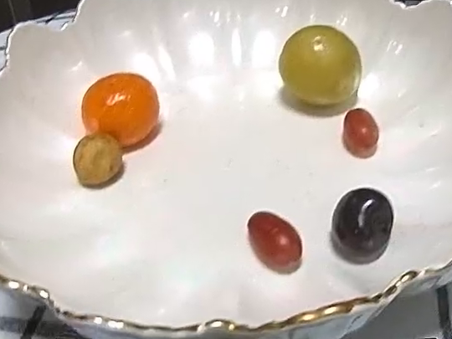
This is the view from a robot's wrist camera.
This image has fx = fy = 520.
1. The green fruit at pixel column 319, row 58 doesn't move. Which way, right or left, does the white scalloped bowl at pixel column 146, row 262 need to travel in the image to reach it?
right
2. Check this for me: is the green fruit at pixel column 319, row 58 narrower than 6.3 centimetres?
yes
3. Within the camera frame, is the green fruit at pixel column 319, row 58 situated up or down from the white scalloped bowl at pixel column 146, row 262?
up
